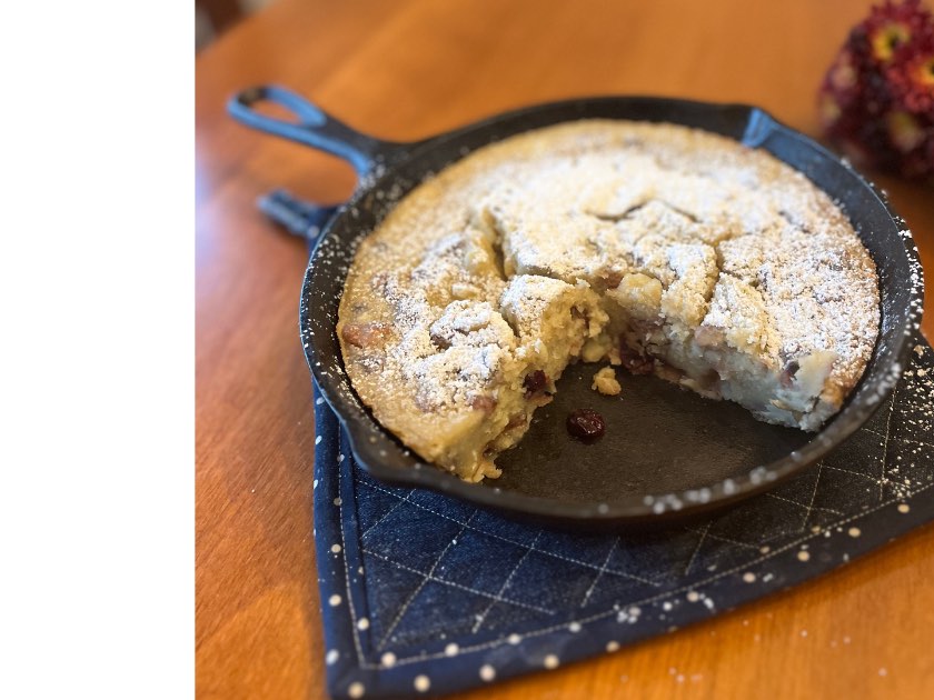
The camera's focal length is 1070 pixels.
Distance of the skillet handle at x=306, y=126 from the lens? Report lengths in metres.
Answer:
0.513 metres
